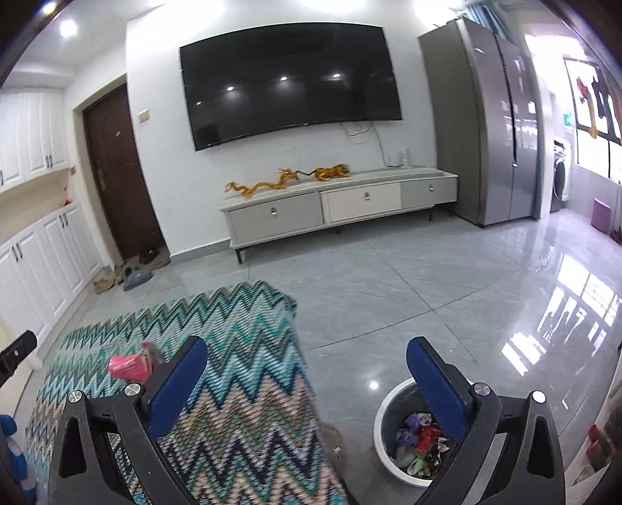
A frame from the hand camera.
Q1. Looking at this photo, what's the depth of the wrapper at column 152, row 354 in centimetres? Answer in a sentence.
A1. The picture puts the wrapper at column 152, row 354 at a depth of 25.8 cm.

Q2. Camera-to-spot at pixel column 373, row 389 range in centimetres? Answer in a sentence.
A2. The z-distance from the camera to the spot at pixel column 373, row 389 is 69.2 cm.

Q3. The grey fridge at column 482, row 124 is how far from the camera in centimetres? Answer in a sentence.
A3. The distance from the camera to the grey fridge at column 482, row 124 comes out to 110.7 cm.

Q4. closest to cam between the white-rimmed grey bin at column 389, row 424 and the spot at pixel column 268, row 416? Answer in a sentence.
A4. Out of the white-rimmed grey bin at column 389, row 424 and the spot at pixel column 268, row 416, closest to the camera is the spot at pixel column 268, row 416.

Q5. The white-rimmed grey bin at column 389, row 424 and the grey fridge at column 482, row 124: distance in centimetres? Answer in a sentence.
A5. The estimated distance from the grey fridge at column 482, row 124 to the white-rimmed grey bin at column 389, row 424 is 185.9 cm.

Q6. How much further away from here is the spot at pixel column 221, row 276 than the rug at column 241, row 350 in centimetres? Answer in a sentence.
A6. Along the viewing axis, the spot at pixel column 221, row 276 lies beyond the rug at column 241, row 350 by 118.9 cm.

Q7. what's the gap in depth from the pink packet at column 126, row 365 to the spot at pixel column 355, row 361
Answer in centimetres. Answer in a sentence.
A7. Relative to the pink packet at column 126, row 365, the spot at pixel column 355, row 361 is further back by 55.9 cm.

Q8. What depth does the camera see the spot at pixel column 297, row 99 at in centimetres? Answer in a sentence.
A8. From the lens, the spot at pixel column 297, row 99 is about 132.1 cm away.

